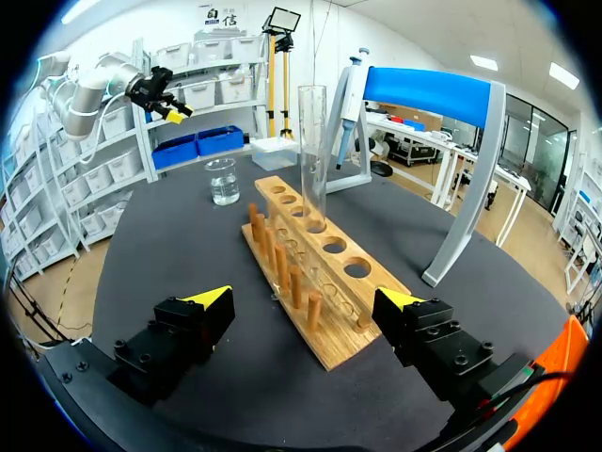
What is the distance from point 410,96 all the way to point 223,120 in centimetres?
221.8

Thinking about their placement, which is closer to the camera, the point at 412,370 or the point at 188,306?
the point at 188,306

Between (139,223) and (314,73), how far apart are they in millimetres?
2631

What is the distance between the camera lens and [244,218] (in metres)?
0.348

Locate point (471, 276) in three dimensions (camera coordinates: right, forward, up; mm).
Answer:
(256, 215, -87)

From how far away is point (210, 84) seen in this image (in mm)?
1173

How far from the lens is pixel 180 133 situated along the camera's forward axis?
5.643ft

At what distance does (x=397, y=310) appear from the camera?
8.2cm

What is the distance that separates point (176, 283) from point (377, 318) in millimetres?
252

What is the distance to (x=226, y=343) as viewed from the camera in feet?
0.538

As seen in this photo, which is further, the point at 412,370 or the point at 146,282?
the point at 146,282

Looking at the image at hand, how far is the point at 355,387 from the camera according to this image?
12.8cm

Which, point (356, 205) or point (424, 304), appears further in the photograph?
point (356, 205)

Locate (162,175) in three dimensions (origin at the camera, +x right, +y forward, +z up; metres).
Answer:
(-1.461, 1.613, 0.451)

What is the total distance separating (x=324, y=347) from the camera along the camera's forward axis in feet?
0.503

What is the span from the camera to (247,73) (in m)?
1.242

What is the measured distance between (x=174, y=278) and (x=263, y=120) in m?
2.213

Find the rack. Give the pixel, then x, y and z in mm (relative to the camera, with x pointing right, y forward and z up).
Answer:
(369, 285), at (45, 130, -47)
